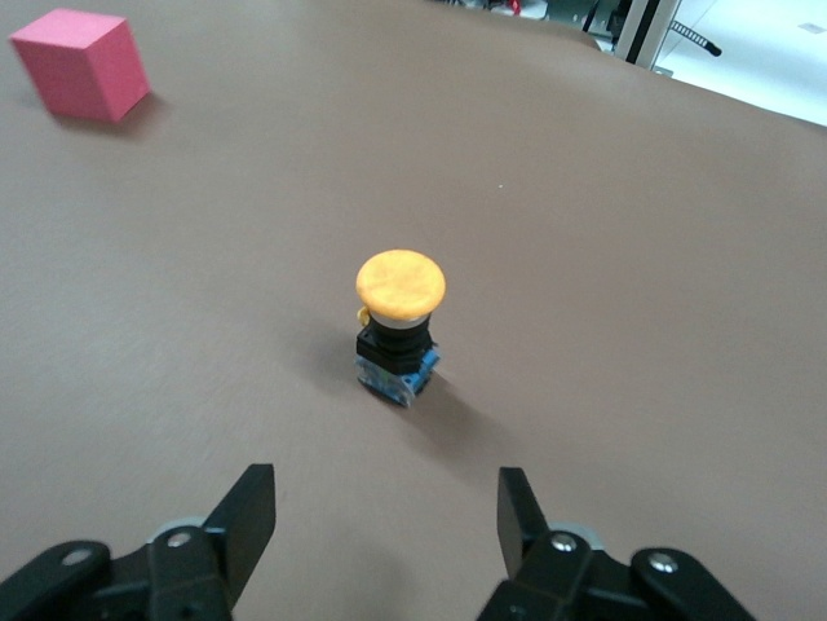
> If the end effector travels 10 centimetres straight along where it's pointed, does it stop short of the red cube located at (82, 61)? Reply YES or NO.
YES
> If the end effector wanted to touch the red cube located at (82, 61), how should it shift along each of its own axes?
left 23.8 centimetres / up 23.2 centimetres / forward 22.4 centimetres
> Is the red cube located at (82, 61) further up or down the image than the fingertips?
up
